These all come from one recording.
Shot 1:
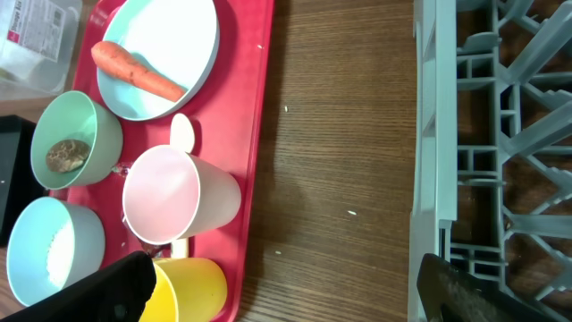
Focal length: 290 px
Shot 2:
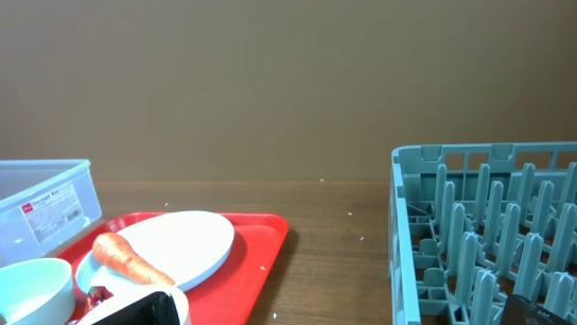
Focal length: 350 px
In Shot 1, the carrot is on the left.
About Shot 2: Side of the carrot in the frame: left.
